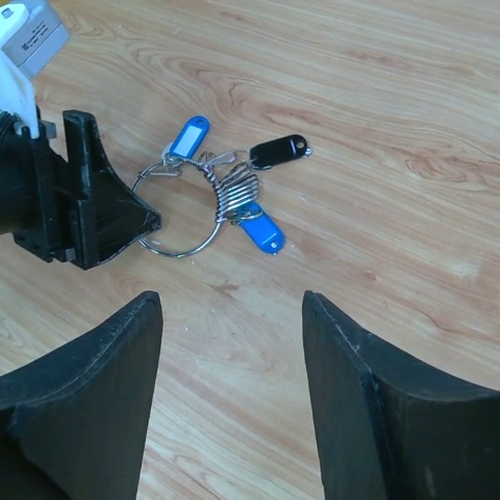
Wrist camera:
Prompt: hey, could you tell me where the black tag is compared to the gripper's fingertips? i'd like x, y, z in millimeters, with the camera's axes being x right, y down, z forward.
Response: (50, -99, 227)

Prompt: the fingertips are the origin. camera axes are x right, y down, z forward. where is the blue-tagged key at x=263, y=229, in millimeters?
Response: (31, -32, 207)

